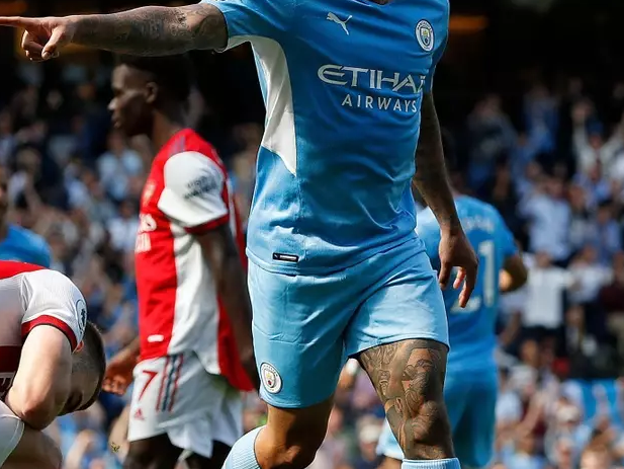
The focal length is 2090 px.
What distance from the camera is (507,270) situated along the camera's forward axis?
10.8 meters

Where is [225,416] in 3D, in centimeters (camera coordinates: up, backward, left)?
(-80, -914, 38)

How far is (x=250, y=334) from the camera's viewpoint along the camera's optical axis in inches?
342

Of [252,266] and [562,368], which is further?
[562,368]

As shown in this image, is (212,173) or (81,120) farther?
(81,120)

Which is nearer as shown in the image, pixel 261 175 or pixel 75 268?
pixel 261 175

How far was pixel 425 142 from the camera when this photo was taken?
6971mm

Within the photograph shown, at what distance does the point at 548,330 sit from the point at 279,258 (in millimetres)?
17676

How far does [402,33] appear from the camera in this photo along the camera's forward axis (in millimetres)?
6506

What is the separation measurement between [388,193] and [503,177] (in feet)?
63.9

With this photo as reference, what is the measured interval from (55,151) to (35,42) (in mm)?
19592

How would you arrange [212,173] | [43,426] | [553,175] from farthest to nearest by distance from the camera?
[553,175] → [212,173] → [43,426]

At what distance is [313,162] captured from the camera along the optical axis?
6.45 meters

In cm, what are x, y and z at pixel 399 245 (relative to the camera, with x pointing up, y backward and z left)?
(-3, -656, -27)

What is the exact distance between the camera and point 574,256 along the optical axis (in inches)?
990

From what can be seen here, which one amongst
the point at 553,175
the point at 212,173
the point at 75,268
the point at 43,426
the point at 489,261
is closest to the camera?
the point at 43,426

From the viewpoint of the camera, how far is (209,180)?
8713mm

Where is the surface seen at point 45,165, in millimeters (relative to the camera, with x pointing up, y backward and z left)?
(799, -24188, 3098)

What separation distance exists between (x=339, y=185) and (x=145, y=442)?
2.85m

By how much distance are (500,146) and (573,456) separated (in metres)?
7.21

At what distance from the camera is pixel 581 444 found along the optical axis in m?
21.0

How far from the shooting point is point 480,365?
1125 centimetres

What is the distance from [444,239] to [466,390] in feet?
14.1
